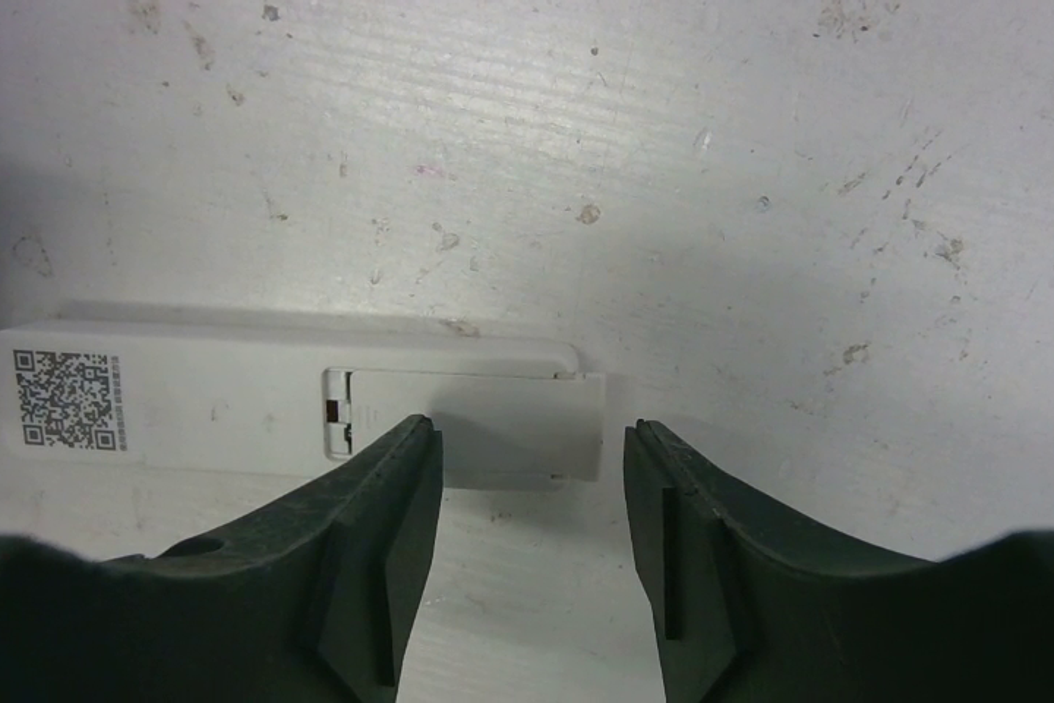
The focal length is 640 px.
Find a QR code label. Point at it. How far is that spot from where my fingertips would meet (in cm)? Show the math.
Where the fingertips would meet: at (531, 428), depth ≈ 14.9 cm
QR code label: at (68, 381), depth ≈ 15.8 cm
Forward = object depth - fingertip depth = 15.8 - 14.9 = 0.9 cm
Right of the fingertips ≈ -11.7 cm
Down from the fingertips ≈ -1.0 cm
Total distance = sqrt(forward^2 + right^2 + down^2) = sqrt(0.9^2 + (-11.7)^2 + (-1.0)^2) = 11.8 cm
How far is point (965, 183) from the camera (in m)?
0.15
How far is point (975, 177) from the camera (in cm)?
15.3
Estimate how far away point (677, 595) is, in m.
0.10
